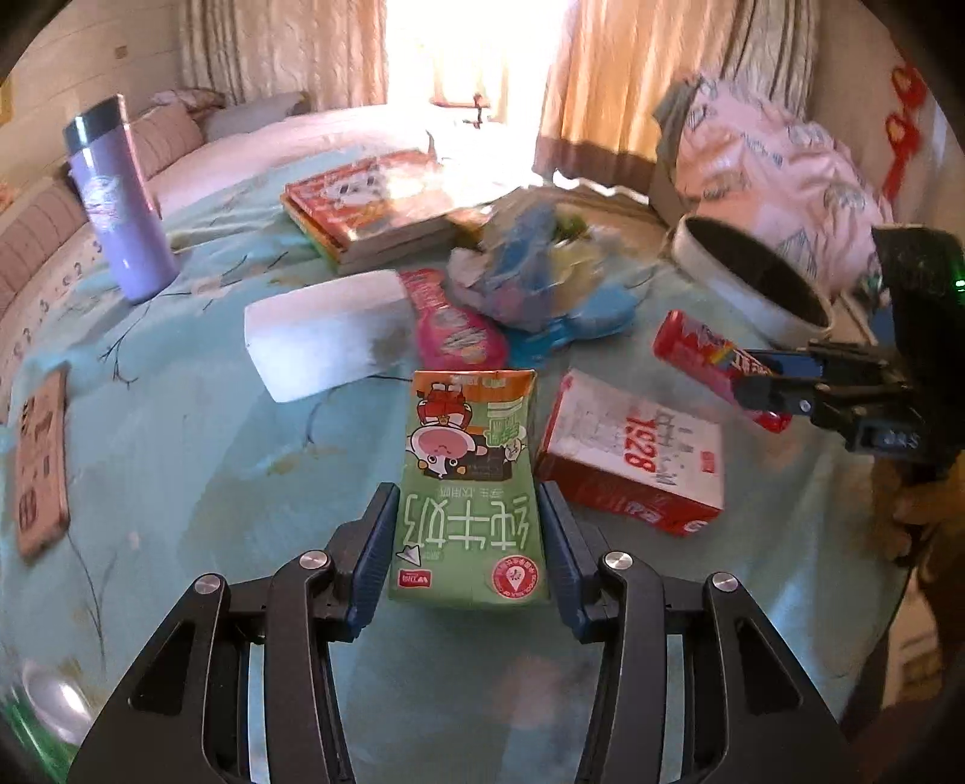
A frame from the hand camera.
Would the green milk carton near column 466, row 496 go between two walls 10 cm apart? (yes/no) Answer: Yes
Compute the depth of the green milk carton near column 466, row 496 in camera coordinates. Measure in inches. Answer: 4.4
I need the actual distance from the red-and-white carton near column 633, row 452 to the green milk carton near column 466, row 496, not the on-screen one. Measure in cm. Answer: 6.8
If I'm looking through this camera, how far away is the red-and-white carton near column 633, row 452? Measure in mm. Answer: 131
